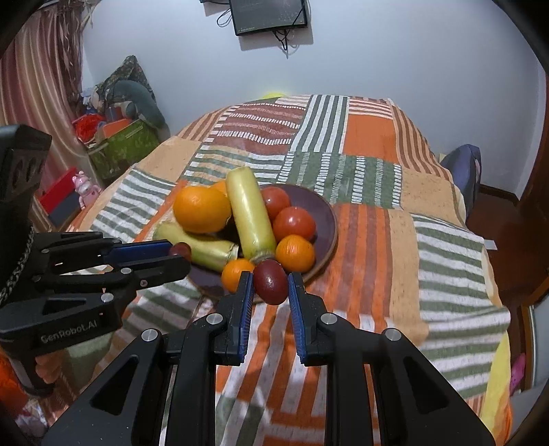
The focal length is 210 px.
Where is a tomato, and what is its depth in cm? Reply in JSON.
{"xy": [294, 220], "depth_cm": 21.8}
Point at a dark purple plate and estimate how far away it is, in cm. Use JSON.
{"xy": [206, 279], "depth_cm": 21.8}
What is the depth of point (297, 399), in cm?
12.4
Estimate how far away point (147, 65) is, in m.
1.02
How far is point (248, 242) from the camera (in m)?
0.21
